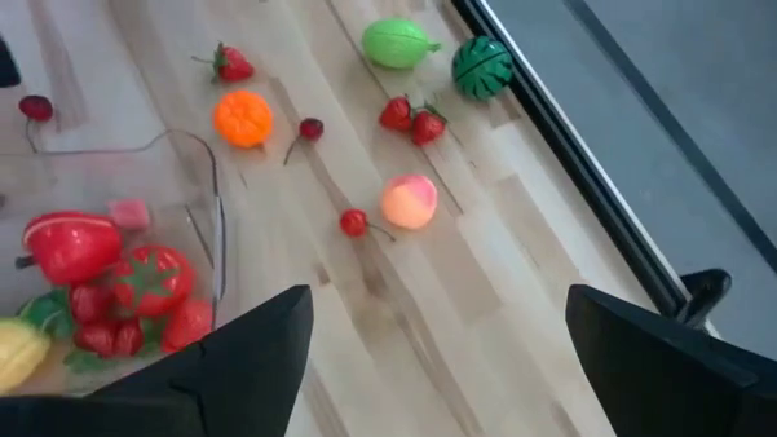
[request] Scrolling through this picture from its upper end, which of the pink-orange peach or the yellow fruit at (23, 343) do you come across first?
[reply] the pink-orange peach
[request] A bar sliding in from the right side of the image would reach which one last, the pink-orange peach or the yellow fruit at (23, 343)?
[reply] the yellow fruit
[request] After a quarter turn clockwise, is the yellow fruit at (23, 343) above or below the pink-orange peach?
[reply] above
